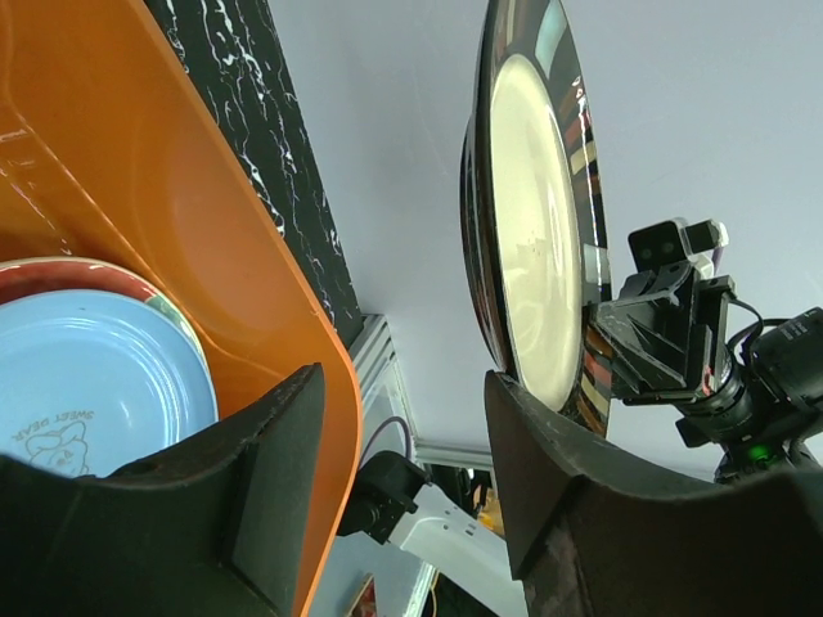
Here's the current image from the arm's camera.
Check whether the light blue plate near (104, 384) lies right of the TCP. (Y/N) N
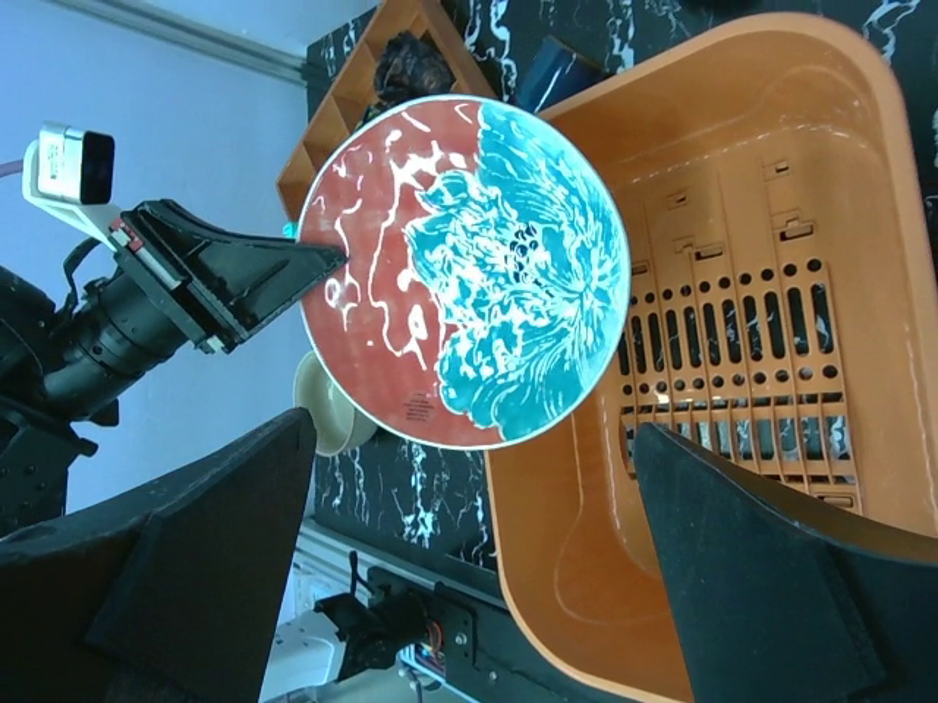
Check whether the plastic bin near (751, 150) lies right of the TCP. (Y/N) Y
